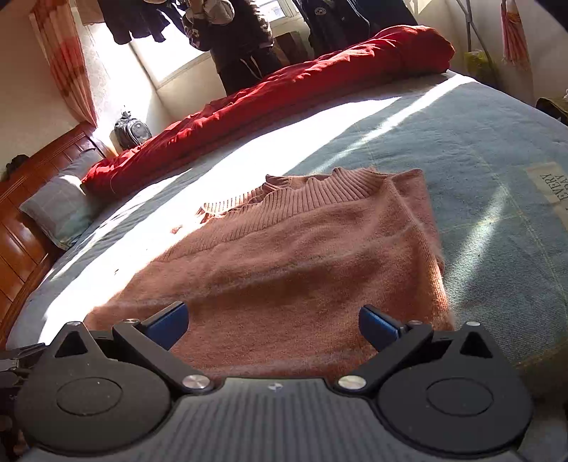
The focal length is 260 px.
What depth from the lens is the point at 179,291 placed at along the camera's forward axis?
0.943 ft

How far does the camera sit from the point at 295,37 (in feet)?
4.856

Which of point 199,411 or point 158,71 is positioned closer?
point 199,411

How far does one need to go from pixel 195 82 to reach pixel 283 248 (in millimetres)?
2605

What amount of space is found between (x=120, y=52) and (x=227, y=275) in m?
2.868

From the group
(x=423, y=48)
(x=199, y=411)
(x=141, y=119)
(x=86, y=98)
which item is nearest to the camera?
(x=199, y=411)

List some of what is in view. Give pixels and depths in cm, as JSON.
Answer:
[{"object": "pillow", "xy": [60, 209], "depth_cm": 100.5}, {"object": "person", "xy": [238, 43], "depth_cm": 103.8}]

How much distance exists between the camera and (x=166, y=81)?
218.1 cm

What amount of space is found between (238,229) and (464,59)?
2.471 m

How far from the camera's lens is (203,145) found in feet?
3.052

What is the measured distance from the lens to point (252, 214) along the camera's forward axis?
1.141 feet

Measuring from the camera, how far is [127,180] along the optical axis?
1086 millimetres

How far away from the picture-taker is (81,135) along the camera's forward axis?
4.303ft

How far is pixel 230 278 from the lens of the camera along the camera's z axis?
260 mm

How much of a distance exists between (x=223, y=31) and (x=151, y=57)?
1.693m

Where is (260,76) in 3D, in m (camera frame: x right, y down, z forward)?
(-0.082, -0.839, 1.147)

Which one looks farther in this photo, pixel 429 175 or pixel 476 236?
pixel 429 175

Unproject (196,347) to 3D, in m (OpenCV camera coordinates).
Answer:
(-0.073, 0.095, 0.221)
